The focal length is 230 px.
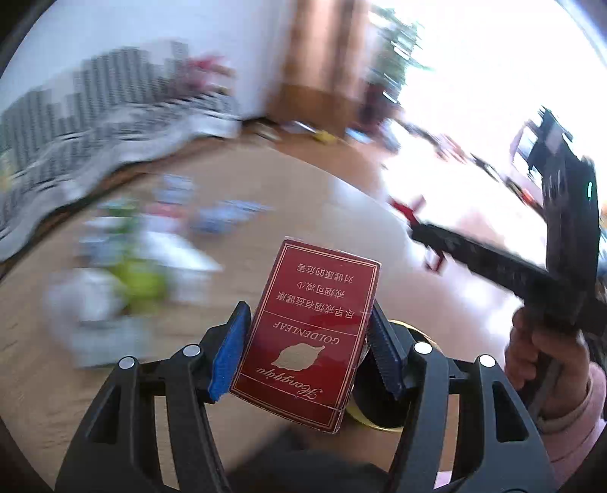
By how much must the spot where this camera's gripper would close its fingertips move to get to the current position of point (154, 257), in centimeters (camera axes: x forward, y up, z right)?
(11.6, 2.1, -18.6)

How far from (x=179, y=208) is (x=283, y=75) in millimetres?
2044

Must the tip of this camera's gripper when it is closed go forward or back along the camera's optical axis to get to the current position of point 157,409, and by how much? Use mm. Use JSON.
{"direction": "forward", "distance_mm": 31}

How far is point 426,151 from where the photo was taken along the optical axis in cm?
229.4

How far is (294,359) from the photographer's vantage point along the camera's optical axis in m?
0.093

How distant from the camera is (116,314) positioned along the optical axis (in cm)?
22.1

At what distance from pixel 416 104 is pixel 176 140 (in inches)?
118.76

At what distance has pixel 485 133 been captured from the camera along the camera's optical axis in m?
2.152

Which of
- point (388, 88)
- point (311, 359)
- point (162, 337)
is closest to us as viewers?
point (311, 359)

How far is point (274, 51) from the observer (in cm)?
163.3

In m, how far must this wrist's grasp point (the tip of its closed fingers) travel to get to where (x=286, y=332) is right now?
0.031

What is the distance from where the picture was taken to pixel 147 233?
0.258m

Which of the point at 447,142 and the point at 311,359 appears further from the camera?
the point at 447,142

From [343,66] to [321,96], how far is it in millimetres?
375

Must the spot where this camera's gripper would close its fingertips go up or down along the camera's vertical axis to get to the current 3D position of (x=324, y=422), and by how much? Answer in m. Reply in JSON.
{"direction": "down", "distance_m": 0.038}

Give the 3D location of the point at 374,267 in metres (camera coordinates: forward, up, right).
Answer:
(0.114, -0.011, 0.035)

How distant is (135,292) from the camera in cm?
22.4

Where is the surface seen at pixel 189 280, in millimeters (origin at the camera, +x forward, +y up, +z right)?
(264, -43, -144)

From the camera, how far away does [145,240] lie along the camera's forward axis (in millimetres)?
249

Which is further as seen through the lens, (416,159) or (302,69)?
(416,159)

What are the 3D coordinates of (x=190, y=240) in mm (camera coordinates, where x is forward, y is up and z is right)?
(335, 9, -178)

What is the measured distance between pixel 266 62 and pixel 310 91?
1.735 feet

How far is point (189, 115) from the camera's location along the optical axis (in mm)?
848

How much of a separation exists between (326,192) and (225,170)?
0.767 ft

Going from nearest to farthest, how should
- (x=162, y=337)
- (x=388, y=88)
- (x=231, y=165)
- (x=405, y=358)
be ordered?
(x=405, y=358), (x=162, y=337), (x=231, y=165), (x=388, y=88)

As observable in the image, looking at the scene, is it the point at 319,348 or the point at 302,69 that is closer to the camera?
the point at 319,348

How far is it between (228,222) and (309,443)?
1.087 ft
